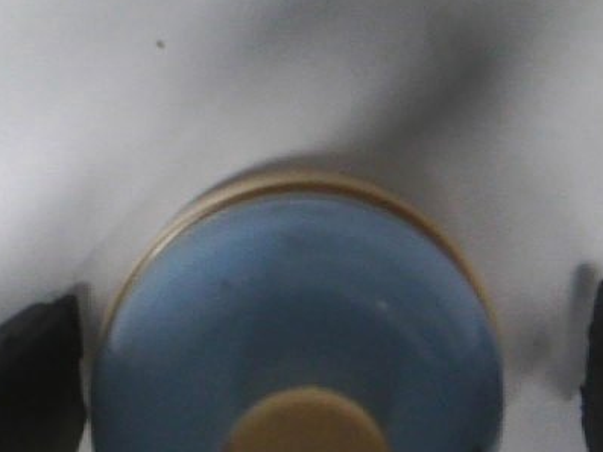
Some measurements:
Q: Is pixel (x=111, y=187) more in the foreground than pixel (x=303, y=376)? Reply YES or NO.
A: NO.
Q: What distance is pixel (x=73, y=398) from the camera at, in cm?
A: 11.7 cm.
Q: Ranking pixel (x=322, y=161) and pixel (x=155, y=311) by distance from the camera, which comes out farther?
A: Pixel (x=322, y=161).
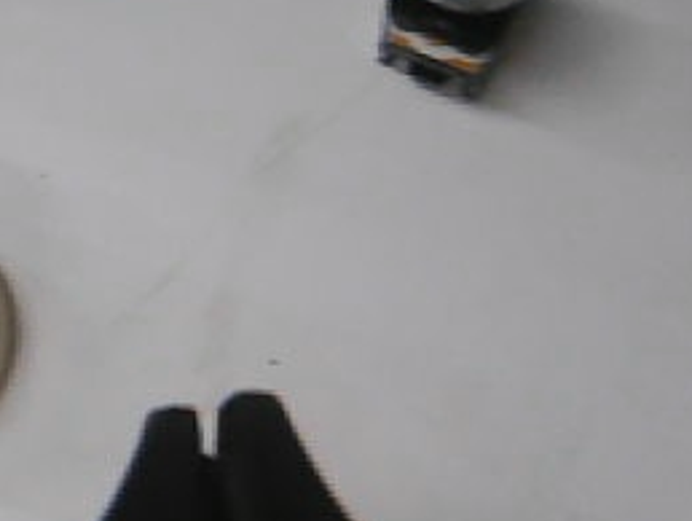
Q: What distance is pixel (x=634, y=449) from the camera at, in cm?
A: 33.7 cm.
